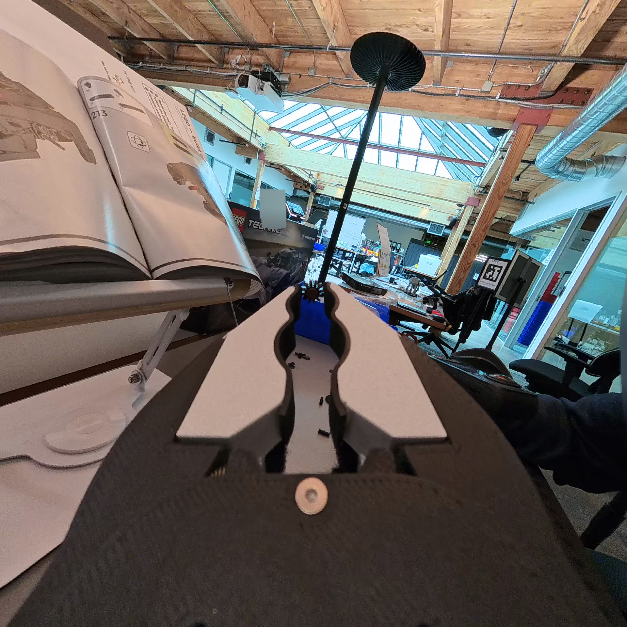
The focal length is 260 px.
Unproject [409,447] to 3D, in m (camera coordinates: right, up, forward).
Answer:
(0.022, -0.031, 0.061)

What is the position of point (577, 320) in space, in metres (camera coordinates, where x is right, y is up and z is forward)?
(3.282, -0.091, 3.274)

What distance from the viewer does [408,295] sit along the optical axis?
2422 mm

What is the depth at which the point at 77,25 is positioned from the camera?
27.4cm

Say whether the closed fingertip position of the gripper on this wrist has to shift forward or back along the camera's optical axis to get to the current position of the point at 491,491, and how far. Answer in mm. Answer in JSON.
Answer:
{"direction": "back", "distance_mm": 98}

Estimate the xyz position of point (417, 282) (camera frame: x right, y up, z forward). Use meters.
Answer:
(0.959, 0.288, 2.433)

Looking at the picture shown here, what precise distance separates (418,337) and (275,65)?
4722 mm

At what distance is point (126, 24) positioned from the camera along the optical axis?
419.0 cm

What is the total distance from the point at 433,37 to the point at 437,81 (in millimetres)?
452

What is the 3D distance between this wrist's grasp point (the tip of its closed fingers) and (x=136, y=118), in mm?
257

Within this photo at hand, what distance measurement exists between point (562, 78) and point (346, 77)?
102.00 inches

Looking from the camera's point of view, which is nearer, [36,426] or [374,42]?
[36,426]

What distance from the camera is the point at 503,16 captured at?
8.570 ft

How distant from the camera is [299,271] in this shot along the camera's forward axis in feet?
2.565

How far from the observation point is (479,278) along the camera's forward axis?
2622 mm

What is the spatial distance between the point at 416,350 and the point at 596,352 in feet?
13.809

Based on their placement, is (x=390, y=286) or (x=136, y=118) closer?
(x=136, y=118)

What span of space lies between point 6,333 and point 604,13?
154.56 inches

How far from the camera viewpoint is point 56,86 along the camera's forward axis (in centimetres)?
19.8

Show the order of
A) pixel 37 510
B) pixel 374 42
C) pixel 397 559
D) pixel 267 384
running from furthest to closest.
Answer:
pixel 374 42 > pixel 37 510 > pixel 267 384 > pixel 397 559

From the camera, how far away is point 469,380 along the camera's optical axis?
224mm

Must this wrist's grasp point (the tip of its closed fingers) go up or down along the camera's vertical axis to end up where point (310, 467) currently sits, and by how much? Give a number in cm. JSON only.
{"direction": "down", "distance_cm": 19.4}

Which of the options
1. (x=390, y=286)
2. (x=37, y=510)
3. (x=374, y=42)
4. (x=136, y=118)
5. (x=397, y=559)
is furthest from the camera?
(x=390, y=286)

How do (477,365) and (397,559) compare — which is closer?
(397,559)

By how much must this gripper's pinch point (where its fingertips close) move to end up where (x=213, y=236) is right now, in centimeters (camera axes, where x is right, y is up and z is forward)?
(-10.0, 6.1, 11.1)

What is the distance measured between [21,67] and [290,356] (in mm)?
474

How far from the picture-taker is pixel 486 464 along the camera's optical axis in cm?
5.8
